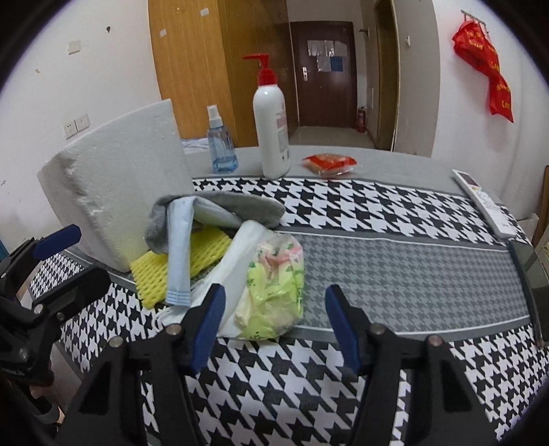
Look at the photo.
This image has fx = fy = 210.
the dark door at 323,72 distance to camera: 267 cm
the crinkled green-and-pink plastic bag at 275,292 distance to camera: 14 cm
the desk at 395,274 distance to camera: 17 cm
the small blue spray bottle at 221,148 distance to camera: 34 cm
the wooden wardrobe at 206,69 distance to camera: 101 cm
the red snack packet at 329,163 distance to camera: 30 cm
